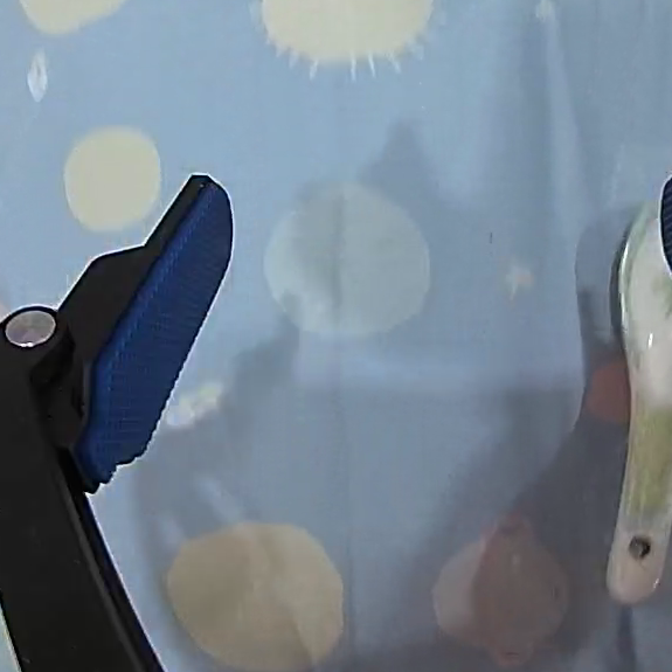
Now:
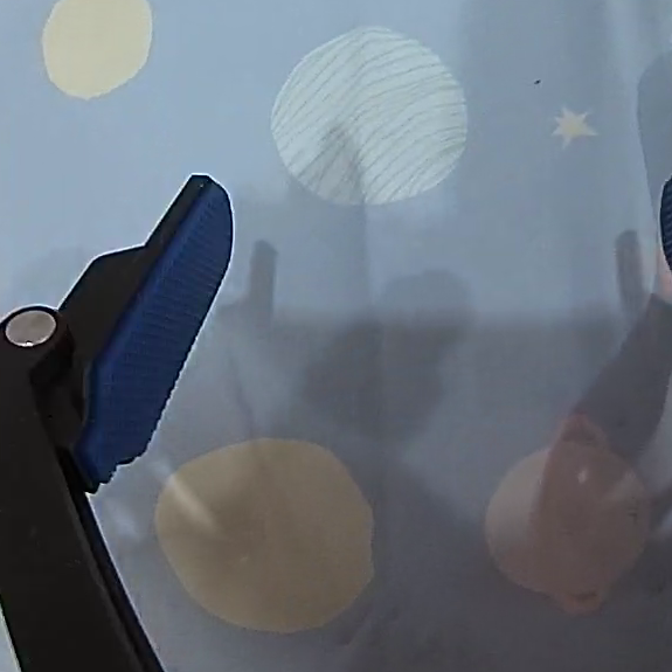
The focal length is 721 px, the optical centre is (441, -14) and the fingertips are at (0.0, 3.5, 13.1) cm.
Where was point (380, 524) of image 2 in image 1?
[348, 590]
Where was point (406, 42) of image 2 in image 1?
[379, 200]
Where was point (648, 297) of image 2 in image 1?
[574, 420]
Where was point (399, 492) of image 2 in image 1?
[364, 567]
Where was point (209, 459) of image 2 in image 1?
[210, 538]
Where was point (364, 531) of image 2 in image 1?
[335, 595]
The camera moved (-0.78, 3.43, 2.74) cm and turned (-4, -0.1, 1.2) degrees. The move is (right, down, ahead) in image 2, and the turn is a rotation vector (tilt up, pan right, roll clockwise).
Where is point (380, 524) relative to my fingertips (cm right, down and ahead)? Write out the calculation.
Match in image 1: (348, 590)
Lens distortion: too large to triangulate
Estimated depth ≈ 11.7 cm
Right of the camera ≈ -1.3 cm
Down from the camera ≈ 11.0 cm
From the fingertips = (right, down, depth) - fingertips = (-1.3, 11.0, 11.7) - (0.0, 3.5, 13.1) = (-1.3, 7.5, -1.4) cm
Between the fingers? no
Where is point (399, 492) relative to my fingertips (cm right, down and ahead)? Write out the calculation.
Match in image 1: (364, 567)
Lens distortion: too large to triangulate
Estimated depth ≈ 12.1 cm
Right of the camera ≈ -0.9 cm
Down from the camera ≈ 10.4 cm
From the fingertips = (right, down, depth) - fingertips = (-0.9, 10.4, 12.1) - (0.0, 3.5, 13.1) = (-0.9, 6.9, -1.0) cm
Between the fingers? no
